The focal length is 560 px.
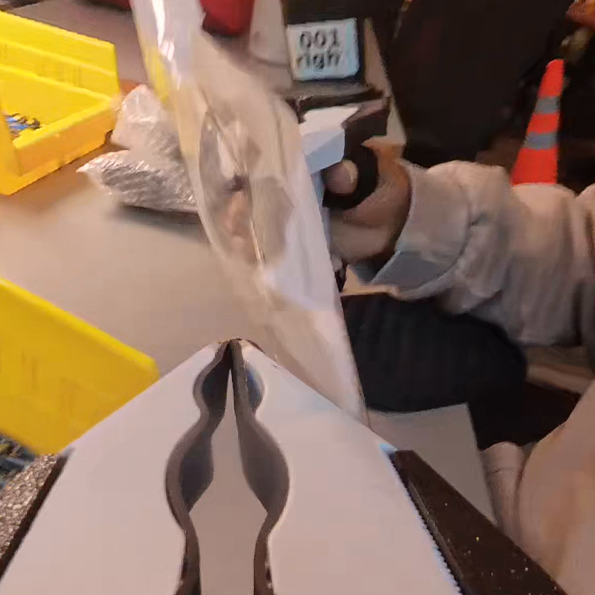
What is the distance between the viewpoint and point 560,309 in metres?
0.457

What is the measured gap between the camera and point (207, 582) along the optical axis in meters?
0.246

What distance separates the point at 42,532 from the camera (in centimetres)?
7.2

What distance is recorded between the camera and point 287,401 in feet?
0.360

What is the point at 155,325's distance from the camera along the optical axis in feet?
1.363

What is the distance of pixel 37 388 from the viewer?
25.2 cm

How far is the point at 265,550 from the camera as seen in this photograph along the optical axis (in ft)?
0.241

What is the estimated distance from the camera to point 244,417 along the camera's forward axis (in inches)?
4.61
